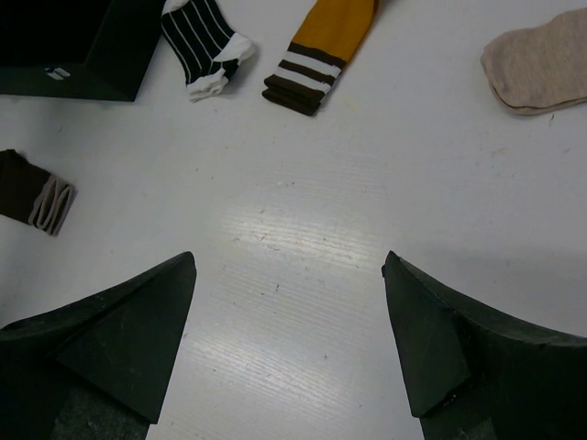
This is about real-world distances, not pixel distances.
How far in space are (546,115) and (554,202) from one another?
0.244 ft

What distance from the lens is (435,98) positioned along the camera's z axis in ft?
1.078

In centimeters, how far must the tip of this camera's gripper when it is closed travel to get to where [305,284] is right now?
18.2

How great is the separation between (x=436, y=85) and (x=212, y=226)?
0.260 m

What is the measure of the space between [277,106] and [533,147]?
24.6cm

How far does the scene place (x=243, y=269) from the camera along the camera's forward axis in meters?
0.353

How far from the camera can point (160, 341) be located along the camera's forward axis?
0.374 ft

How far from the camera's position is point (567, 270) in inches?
10.07

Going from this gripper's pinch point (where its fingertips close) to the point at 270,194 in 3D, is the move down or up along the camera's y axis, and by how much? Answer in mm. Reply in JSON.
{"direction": "up", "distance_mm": 42}

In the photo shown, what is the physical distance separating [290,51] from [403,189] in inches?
8.10

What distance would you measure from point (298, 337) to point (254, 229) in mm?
113

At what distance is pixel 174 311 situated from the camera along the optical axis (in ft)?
0.413

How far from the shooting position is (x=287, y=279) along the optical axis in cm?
33.4

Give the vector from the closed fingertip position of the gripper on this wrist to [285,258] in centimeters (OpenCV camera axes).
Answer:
(-0.9, 1.9, 19.1)

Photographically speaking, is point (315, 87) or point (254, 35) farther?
point (254, 35)

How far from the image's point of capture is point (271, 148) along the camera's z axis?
0.380 meters

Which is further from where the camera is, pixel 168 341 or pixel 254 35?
pixel 254 35

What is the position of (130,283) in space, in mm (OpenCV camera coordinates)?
(-51, 20, 107)

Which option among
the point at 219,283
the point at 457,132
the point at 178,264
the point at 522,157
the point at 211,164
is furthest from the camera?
the point at 211,164

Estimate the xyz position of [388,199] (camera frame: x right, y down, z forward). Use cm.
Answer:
(7.7, -1.7, 31.9)

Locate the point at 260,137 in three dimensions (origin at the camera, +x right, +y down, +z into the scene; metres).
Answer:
(-0.044, -0.087, 0.390)

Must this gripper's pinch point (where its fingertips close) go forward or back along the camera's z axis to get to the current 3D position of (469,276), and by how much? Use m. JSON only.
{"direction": "forward", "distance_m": 0.130}

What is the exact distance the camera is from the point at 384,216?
0.316 metres

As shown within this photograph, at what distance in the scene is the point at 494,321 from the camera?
0.266 ft

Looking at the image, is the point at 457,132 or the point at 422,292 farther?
the point at 457,132

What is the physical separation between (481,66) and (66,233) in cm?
51.2

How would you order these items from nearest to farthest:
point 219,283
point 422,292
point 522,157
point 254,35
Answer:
point 422,292
point 522,157
point 219,283
point 254,35
